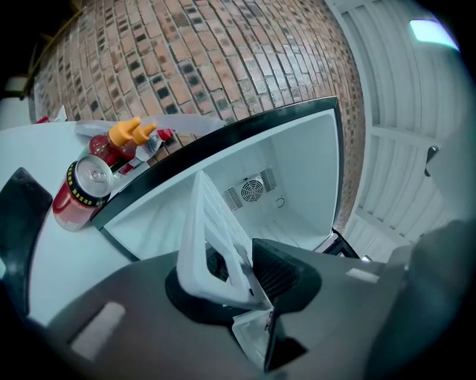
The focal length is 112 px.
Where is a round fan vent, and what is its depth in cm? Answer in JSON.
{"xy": [253, 190], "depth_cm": 37.9}
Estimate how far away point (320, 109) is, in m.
0.13
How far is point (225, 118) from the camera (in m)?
0.40
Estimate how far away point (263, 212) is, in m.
0.45
